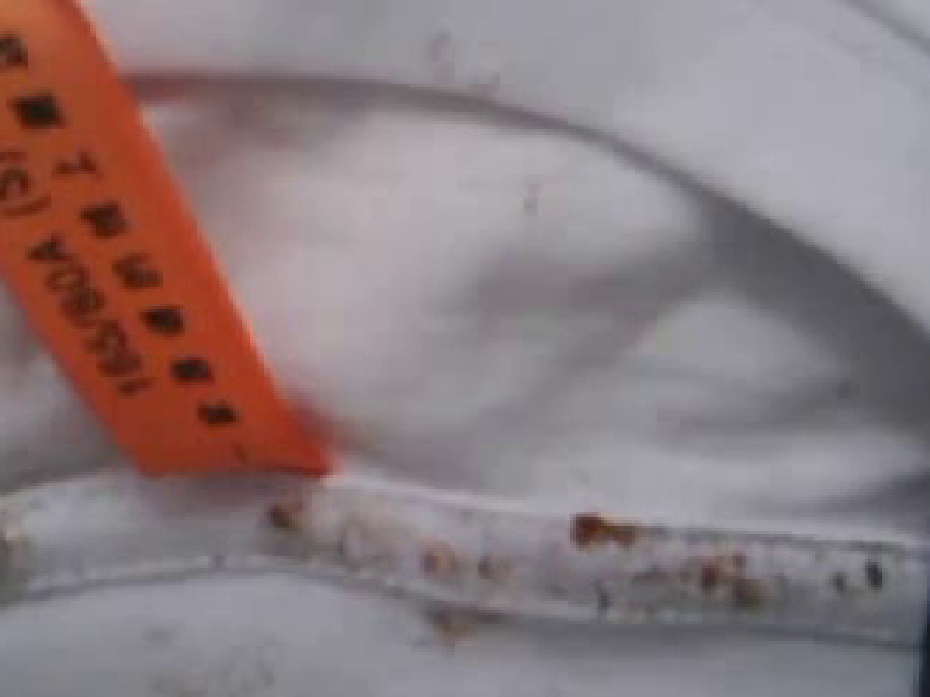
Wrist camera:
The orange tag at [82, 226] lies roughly 4.5 centimeters from the fingertips.
